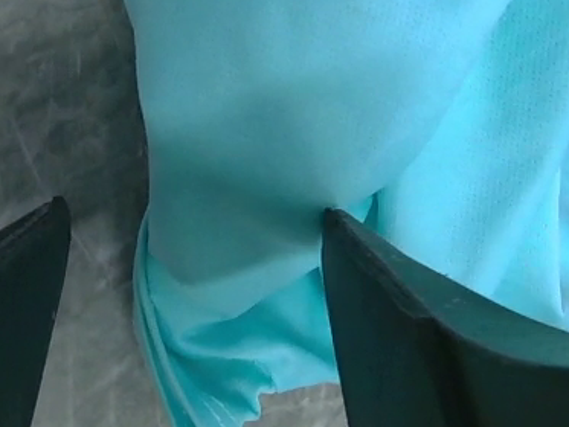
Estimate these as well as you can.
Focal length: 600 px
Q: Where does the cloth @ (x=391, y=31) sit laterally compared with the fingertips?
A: Roughly 0.047 meters right.
